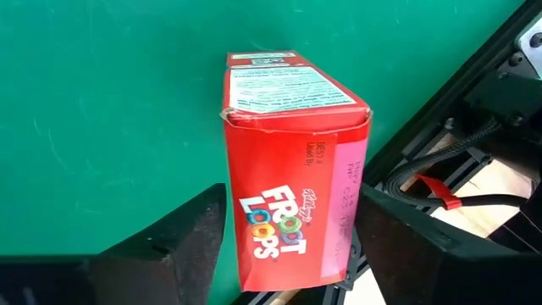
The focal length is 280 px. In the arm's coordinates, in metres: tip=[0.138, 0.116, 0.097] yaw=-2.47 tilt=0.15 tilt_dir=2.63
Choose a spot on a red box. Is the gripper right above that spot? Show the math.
Red box: at (292, 165)
Spot straight below the gripper: (296, 198)
Gap right in the image: about -0.004 m
Gap up in the image: about 0.027 m
Image right, in the arm's axes = (cos(yaw), sin(yaw)) = (cos(-2.47), sin(-2.47)) = (-0.783, -0.622)
Image up, in the arm's axes = (-sin(yaw), cos(yaw)) = (0.622, -0.783)
Move = gap right * image right + gap up * image up = -0.004 * (-0.783, -0.622) + 0.027 * (0.622, -0.783) = (0.020, -0.019) m
Goal = tip + move = (0.138, 0.116) + (0.020, -0.019) = (0.158, 0.097) m
Distance to move = sqrt(0.020^2 + (-0.019)^2) = 0.028 m
Lined up (within 0.02 m)? 0.028 >= 0.02, so no
